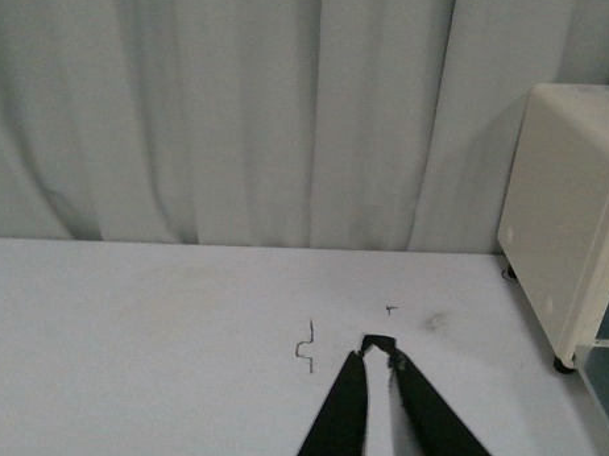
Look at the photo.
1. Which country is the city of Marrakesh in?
Morocco
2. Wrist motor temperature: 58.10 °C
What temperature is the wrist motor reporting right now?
58.10 °C
3. How far is the oven at (584, 210) to the spot at (121, 50)?
410 mm
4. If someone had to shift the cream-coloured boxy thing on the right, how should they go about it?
Lift it with both hands under its body rather than dragging it on its little black feet.
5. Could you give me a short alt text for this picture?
A black gripper reaches over a mostly bare white tabletop, with a pale curtain behind.
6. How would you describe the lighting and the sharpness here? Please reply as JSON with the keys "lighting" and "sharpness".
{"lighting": "soft and rather dim", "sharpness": "slightly soft"}
